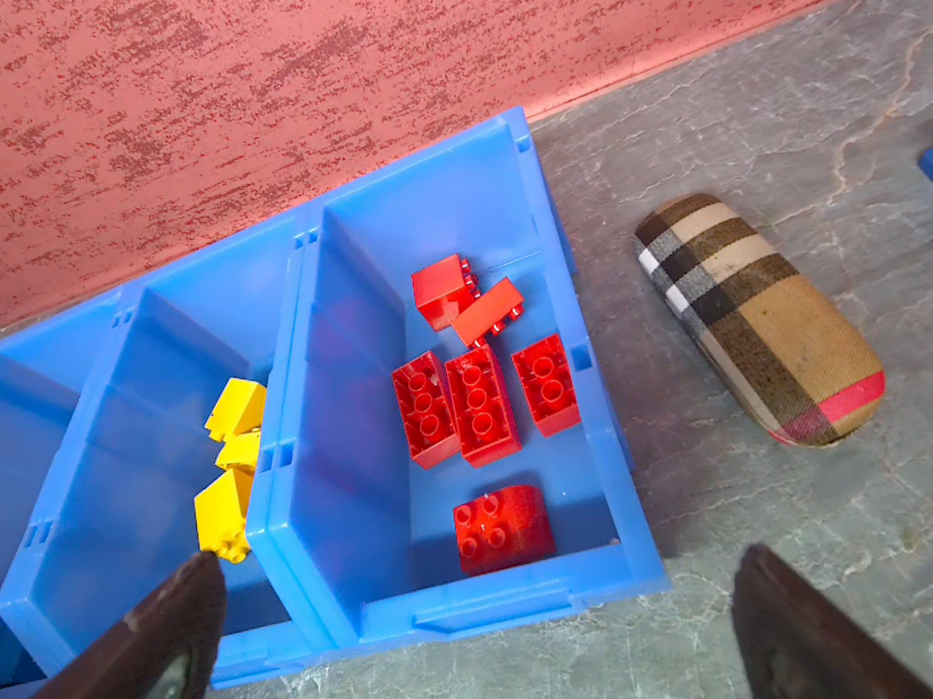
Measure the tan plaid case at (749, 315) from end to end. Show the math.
Actual size ≈ 15.3 cm
Endpoints: (652, 213), (856, 428)
Size in pixels = √((856 − 652)² + (428 − 213)²) = 296 px
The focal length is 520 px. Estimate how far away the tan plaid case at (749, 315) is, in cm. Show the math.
Distance = focal length × actual size / size in pixels = 520 × 15.3 / 296 = 26.9 cm
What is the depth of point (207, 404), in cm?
39.8
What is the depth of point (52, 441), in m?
0.432
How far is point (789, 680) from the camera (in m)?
0.080
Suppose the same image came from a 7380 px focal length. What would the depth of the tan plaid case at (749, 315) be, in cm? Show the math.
Distance = focal length × actual size / size in pixels = 7380 × 15.3 / 296 = 381.5 cm
